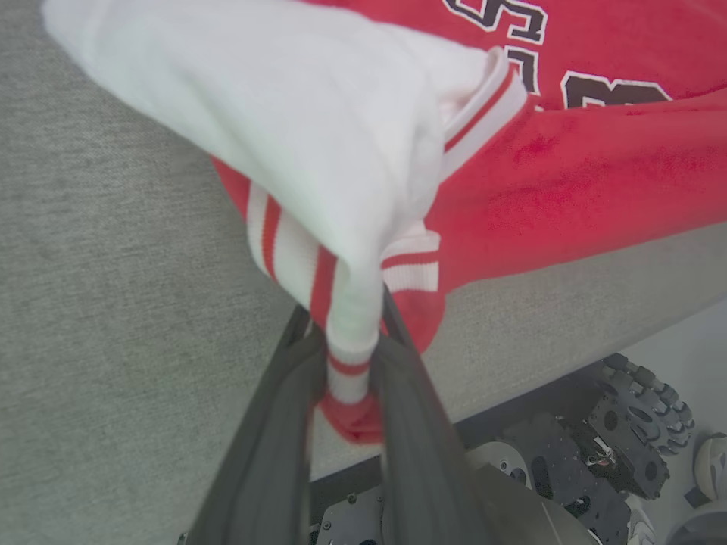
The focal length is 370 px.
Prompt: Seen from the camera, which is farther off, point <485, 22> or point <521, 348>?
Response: point <521, 348>

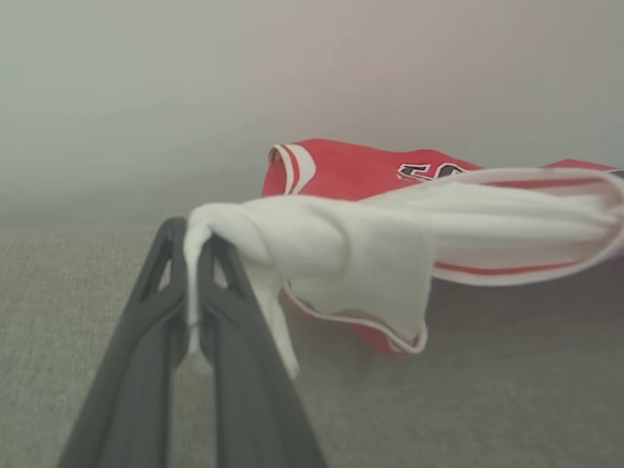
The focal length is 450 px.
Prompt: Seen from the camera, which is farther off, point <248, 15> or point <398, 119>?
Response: point <398, 119>

